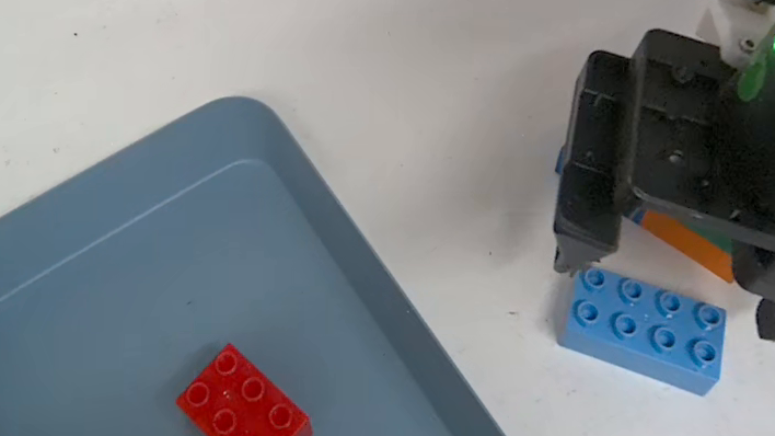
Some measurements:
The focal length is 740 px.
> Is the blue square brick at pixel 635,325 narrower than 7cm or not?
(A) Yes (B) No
A
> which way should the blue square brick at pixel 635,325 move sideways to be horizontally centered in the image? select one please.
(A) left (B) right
A
